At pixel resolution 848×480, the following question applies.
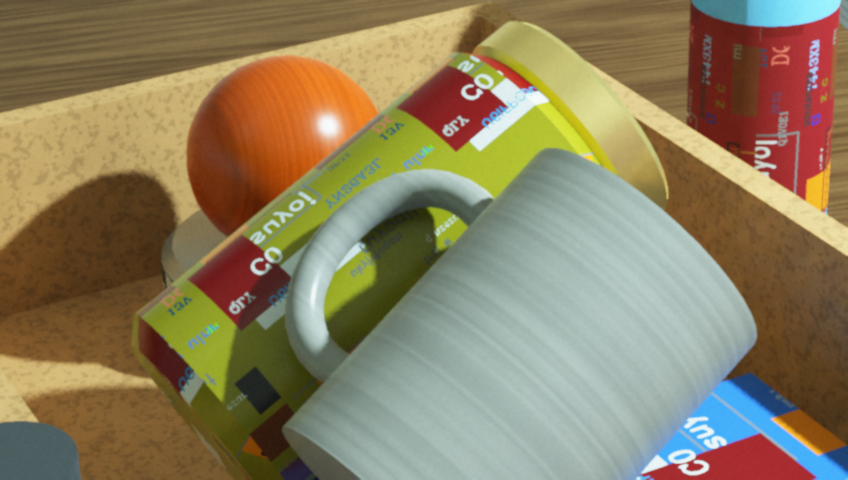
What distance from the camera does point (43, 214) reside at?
2.527 ft

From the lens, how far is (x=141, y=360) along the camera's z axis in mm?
604

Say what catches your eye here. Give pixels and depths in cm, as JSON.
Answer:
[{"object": "mug", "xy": [516, 334], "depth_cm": 50.6}]

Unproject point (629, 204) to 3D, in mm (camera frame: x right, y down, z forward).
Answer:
(48, -8, 515)

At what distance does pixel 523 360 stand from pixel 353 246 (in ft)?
0.275

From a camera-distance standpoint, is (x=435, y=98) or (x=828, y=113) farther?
(x=828, y=113)

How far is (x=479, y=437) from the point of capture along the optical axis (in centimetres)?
49.9

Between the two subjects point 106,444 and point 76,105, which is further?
point 76,105

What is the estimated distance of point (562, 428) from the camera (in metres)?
0.504

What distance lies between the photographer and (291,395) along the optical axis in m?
0.567

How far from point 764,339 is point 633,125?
0.137 meters

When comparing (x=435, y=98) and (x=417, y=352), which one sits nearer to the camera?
(x=417, y=352)

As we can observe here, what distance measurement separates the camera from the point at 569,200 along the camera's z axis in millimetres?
520

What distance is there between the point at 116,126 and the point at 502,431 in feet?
1.012

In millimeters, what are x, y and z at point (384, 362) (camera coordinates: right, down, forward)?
(-9, 29, 514)

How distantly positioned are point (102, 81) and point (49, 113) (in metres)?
0.212

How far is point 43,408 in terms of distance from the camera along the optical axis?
0.725 metres

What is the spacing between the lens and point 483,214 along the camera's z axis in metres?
0.538
